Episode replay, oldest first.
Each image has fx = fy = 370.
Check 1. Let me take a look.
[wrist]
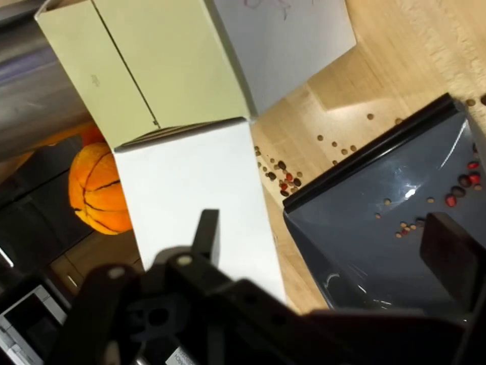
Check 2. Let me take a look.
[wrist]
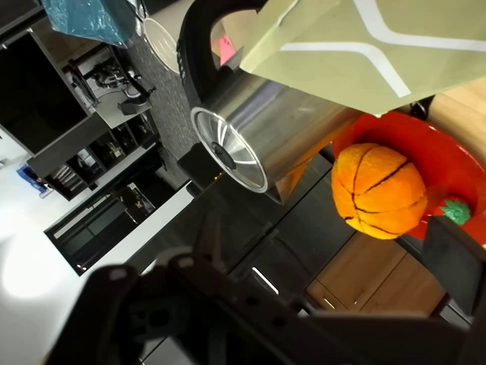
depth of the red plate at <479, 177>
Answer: 0.44 m
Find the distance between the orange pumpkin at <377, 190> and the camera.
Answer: 0.49 m
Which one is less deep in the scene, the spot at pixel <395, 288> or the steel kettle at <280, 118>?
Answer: the steel kettle at <280, 118>
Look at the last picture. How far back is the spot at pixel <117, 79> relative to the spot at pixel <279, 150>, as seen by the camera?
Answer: 4.42 m
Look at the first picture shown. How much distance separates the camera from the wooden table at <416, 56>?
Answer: 0.28 m
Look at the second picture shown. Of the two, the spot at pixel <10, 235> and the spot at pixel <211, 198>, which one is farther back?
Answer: the spot at pixel <10, 235>
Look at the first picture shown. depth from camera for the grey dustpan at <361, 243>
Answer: 0.41 m
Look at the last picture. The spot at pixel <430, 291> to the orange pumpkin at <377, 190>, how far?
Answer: 2.26 m
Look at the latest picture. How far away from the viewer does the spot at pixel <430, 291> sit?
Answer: 2.37 m
